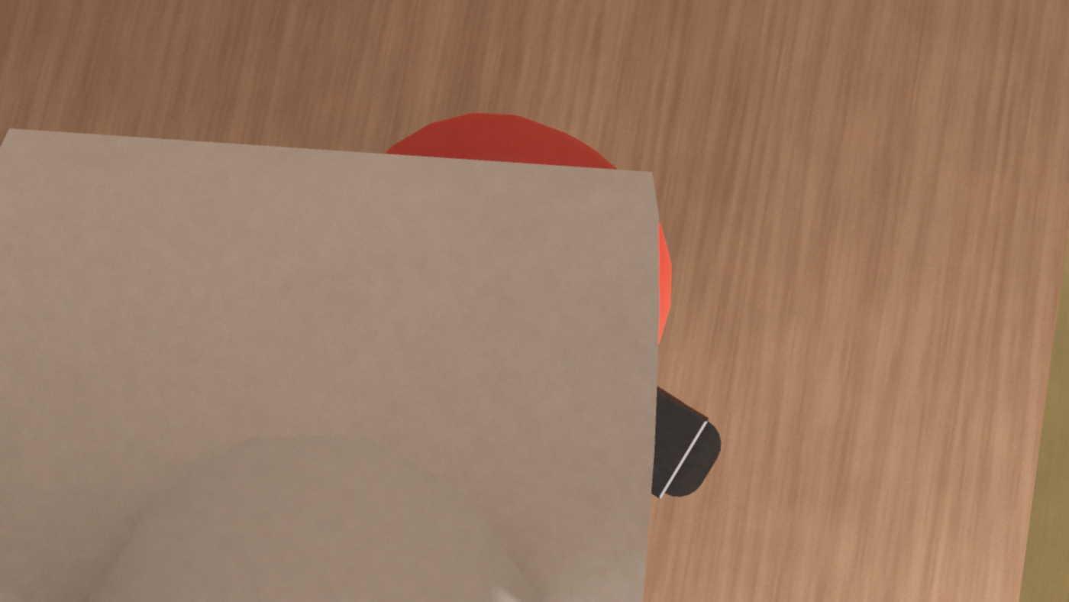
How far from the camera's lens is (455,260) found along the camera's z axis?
1.592 feet

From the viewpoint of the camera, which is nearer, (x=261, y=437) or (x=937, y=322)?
(x=261, y=437)

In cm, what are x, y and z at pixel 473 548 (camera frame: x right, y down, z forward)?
(-0.9, 3.7, 46.7)

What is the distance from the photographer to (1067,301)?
1986mm

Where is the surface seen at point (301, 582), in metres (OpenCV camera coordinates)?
(-0.033, 0.040, 0.452)

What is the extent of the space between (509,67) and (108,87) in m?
0.140

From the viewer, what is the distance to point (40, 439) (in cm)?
47.1

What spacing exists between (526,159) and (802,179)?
37.9 centimetres

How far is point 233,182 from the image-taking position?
495 millimetres

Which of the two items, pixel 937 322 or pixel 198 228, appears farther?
pixel 937 322

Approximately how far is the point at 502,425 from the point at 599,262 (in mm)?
32

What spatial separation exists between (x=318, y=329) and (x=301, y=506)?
3.0 cm

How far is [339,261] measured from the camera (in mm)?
483

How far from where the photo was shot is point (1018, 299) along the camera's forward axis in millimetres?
1092

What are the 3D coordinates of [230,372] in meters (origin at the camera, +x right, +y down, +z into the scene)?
(-0.045, 0.011, 0.474)

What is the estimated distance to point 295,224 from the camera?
488 millimetres

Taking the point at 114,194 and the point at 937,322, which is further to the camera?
the point at 937,322

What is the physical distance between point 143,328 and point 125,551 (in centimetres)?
3.4

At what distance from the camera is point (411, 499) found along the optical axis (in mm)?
467

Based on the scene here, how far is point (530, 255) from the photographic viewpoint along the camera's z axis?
48.7 cm

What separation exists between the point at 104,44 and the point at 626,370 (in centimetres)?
65.4
